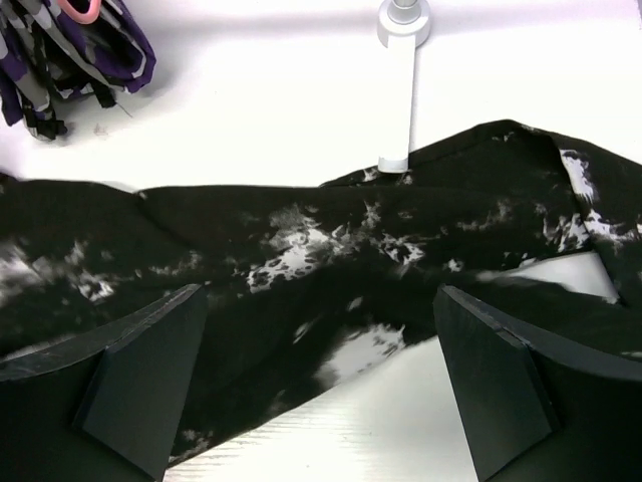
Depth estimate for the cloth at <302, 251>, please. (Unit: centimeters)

~38.4 cm

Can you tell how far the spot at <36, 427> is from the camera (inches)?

~2.5 in

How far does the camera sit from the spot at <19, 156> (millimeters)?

~451 mm

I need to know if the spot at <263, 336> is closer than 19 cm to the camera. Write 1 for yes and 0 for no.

0

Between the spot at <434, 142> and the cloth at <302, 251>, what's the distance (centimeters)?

~18.2 cm

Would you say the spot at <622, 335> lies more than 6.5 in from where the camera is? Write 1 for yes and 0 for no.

1

